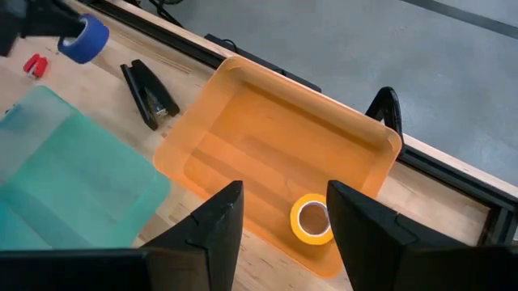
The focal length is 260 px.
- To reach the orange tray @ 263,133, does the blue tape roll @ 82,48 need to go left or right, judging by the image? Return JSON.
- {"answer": "right"}
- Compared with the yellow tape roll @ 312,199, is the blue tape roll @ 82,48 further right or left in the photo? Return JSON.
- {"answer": "left"}
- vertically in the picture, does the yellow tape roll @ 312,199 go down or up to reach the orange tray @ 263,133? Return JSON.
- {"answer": "up"}
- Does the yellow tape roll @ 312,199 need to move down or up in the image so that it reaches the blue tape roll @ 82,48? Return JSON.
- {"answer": "up"}
